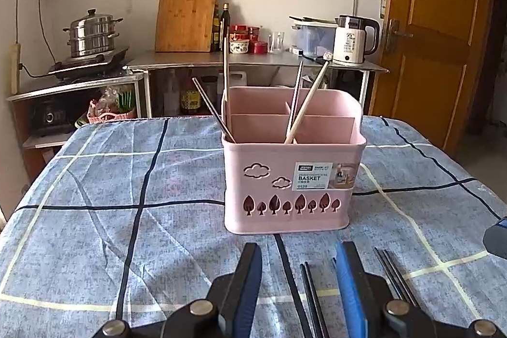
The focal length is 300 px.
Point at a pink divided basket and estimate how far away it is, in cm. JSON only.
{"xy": [297, 187], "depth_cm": 31.1}
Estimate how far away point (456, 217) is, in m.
0.38
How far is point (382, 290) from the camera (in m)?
0.09
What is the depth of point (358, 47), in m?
1.25
